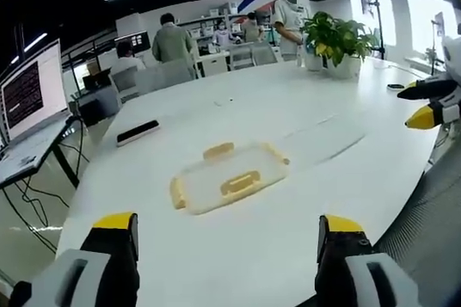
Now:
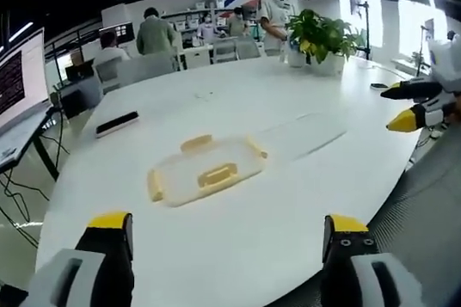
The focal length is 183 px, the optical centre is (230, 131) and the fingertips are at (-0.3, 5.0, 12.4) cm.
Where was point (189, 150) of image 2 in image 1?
[211, 158]
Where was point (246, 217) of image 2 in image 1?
[269, 224]
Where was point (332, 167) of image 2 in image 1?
[352, 171]
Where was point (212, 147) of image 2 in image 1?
[234, 154]
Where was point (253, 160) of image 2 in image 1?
[275, 167]
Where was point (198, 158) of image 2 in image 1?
[220, 166]
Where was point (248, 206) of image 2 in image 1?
[271, 213]
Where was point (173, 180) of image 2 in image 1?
[196, 188]
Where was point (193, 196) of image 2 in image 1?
[217, 204]
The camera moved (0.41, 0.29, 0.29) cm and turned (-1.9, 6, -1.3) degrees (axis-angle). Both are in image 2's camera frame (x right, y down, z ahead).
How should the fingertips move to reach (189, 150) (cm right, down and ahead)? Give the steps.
Match in image 1: (211, 158)
Lens distortion: small
With the camera's turn undone = (211, 158) rotated by (1.9, -6, 1.3) degrees = (191, 152)
Shift in x = 191 - 189 = 2 px, too small to triangulate
Estimated depth ≈ 34.0 cm
Right of the camera = (x - centre x) * depth / focal length = (189 - 230) * 34.0 / 183 = -7.6 cm
Down from the camera = (y - centre y) * depth / focal length = (150 - 131) * 34.0 / 183 = 3.5 cm
Offset = (right, down, depth) - fingertips = (-7.6, 3.5, 34.0) - (-0.3, 5.0, 12.4) = (-7.3, -1.5, 21.6) cm
Between the fingers? no
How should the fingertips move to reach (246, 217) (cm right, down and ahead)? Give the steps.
Match in image 1: (269, 224)
Lens distortion: too large to triangulate
Estimated depth ≈ 21.6 cm
Right of the camera ≈ 2.1 cm
Down from the camera ≈ 11.1 cm
Offset = (right, down, depth) - fingertips = (2.1, 11.1, 21.6) - (-0.3, 5.0, 12.4) = (2.4, 6.1, 9.2) cm
Between the fingers? no
